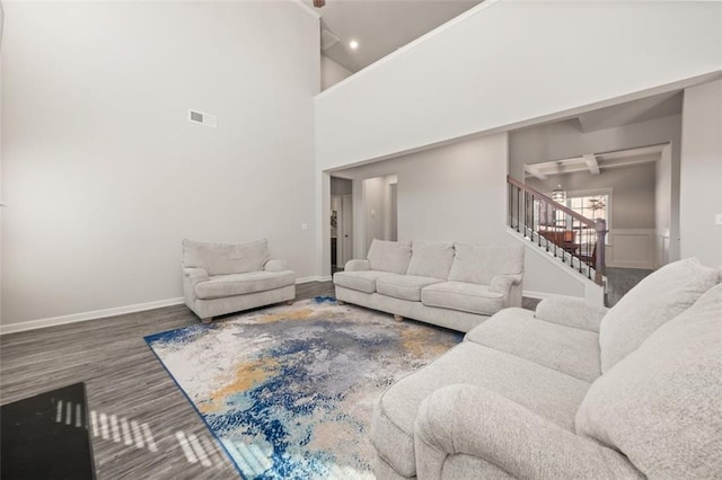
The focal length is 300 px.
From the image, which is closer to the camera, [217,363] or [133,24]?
[217,363]

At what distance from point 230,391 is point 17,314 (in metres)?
3.04

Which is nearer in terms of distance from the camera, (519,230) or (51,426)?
(51,426)

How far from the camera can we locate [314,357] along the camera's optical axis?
7.97 feet

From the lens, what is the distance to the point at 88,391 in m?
1.99

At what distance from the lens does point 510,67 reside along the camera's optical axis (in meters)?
3.24

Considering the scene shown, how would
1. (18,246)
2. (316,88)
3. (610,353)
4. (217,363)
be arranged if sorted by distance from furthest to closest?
(316,88)
(18,246)
(217,363)
(610,353)

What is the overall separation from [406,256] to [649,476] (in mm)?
3452

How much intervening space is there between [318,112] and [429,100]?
8.67 ft

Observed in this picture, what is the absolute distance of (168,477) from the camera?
4.27 feet

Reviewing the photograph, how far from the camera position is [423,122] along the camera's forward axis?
4.05m

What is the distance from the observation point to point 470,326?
2.78m

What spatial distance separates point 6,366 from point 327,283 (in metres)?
3.99

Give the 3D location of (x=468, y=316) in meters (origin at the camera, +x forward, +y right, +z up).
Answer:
(2.81, 1.03, -0.73)

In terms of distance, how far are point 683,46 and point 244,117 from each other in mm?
5189

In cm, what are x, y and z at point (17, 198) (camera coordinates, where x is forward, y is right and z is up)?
(312, -363, 44)

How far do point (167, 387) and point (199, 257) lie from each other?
2.18 meters

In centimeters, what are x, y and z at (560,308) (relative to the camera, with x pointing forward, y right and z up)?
(189, 128, -44)

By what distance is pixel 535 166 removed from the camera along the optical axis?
7363mm

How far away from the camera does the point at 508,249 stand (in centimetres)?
320

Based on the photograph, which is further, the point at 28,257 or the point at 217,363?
the point at 28,257

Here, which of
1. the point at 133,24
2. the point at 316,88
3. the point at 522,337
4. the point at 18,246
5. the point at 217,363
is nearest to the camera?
the point at 522,337

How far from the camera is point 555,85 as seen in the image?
296 centimetres
